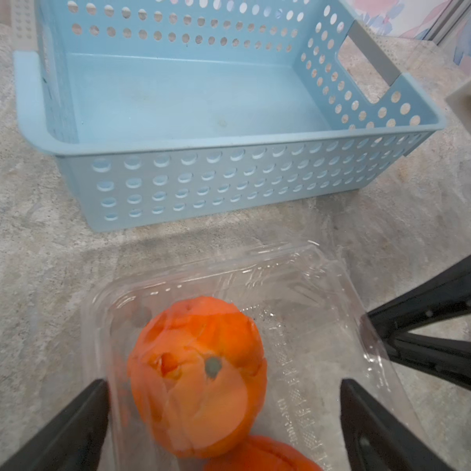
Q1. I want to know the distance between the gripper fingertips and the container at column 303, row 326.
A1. around 11.7 cm

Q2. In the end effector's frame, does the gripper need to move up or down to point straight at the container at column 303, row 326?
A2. down

